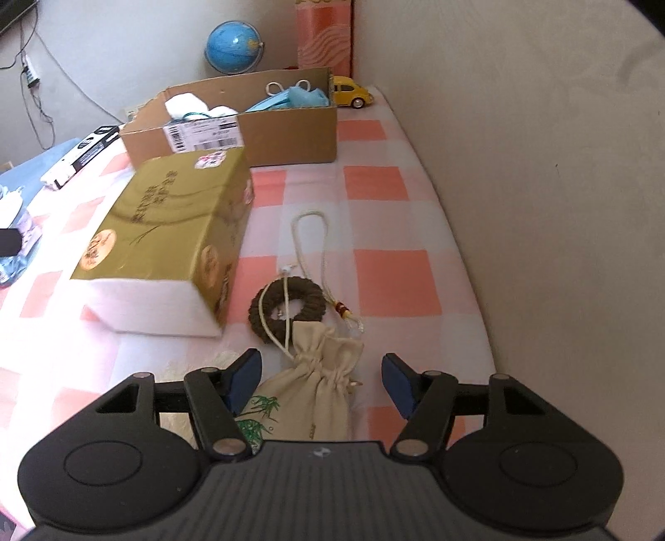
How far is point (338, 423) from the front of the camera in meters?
0.129

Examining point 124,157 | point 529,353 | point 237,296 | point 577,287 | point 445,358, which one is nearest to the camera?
point 577,287

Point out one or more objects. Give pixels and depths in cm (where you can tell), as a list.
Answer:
- dark braided ring [287, 308]
- cardboard box [287, 133]: 26.5 cm
- counter [387, 233]: 23.4 cm
- cream cord [296, 240]
- cream drawstring pouch [310, 400]: 13.4 cm

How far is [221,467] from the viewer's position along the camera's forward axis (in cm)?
4.9

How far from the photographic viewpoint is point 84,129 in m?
1.050

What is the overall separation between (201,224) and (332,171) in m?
0.164

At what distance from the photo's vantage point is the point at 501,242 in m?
0.171

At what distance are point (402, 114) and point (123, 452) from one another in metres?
0.415

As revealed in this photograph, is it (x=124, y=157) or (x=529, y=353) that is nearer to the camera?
(x=529, y=353)

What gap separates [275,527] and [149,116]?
409 millimetres

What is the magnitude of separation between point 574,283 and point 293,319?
0.152 metres

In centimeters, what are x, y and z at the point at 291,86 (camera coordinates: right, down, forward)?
(-4.2, -25.3, 33.4)

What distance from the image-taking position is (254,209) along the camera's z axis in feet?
0.840

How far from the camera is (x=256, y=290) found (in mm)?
206

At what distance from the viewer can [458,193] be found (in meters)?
0.225

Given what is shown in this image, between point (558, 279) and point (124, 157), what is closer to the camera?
point (558, 279)

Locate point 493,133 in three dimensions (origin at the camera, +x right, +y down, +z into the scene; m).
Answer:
(0.110, -0.098, 0.161)

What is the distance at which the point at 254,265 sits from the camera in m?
0.219
